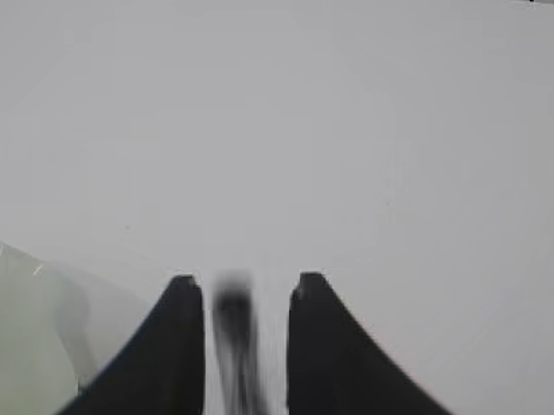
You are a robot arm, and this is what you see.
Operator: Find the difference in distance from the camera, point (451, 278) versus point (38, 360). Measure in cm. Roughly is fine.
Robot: 8
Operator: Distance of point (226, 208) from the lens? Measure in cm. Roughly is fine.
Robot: 44
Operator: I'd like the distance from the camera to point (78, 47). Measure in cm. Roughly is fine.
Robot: 64
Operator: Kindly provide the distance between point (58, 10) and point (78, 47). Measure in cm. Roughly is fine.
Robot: 11
